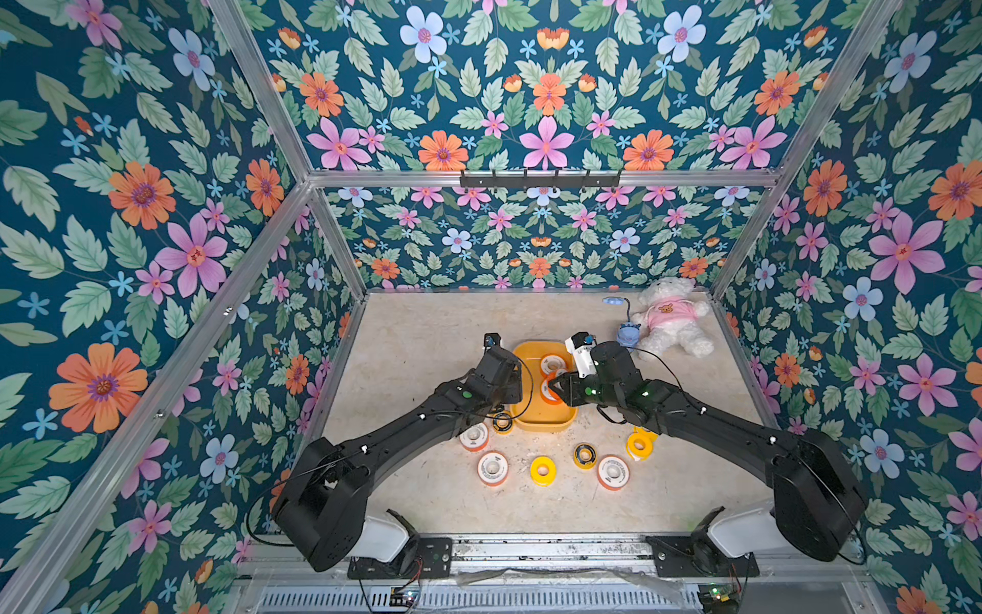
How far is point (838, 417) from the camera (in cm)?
81.5
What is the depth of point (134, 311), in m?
0.56
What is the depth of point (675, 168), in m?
0.94
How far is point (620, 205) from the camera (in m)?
1.03
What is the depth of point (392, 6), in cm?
69.3
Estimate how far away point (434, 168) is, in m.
0.94
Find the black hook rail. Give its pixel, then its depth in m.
(493, 180), 0.937 m
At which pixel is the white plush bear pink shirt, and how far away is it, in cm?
(669, 314), 105.2 cm
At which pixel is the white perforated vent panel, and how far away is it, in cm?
(603, 598), 71.3 cm
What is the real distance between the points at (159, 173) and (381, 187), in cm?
46.4
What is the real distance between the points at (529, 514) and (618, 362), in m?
0.41
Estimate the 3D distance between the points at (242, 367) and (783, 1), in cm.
126.6
